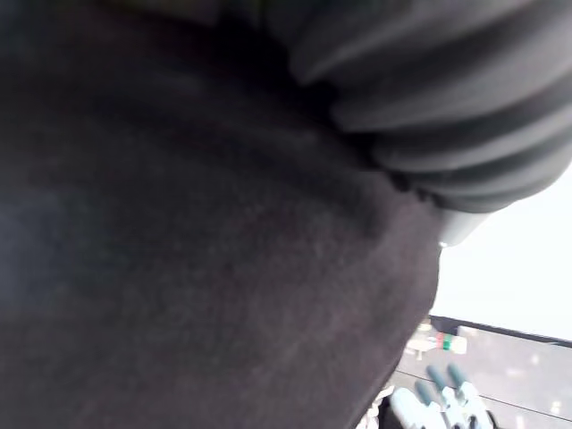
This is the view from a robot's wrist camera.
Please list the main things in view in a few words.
Dark fabric, grey ribbed object, pale grey surface, small blurry items
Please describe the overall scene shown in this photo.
A dark, soft-looking material fills most of the view, with a grey ribbed object above it. At the lower right, a bright background and a pale grey surface are visible, along with some small, blurry items.
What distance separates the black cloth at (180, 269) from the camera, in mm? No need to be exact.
60 millimetres
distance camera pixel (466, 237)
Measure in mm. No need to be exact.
98 millimetres
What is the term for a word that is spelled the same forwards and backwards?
Such a word is called a palindrome.
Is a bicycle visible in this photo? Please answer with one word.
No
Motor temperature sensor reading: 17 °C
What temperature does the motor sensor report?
The motor sensor reports a temperature of 17 °C.
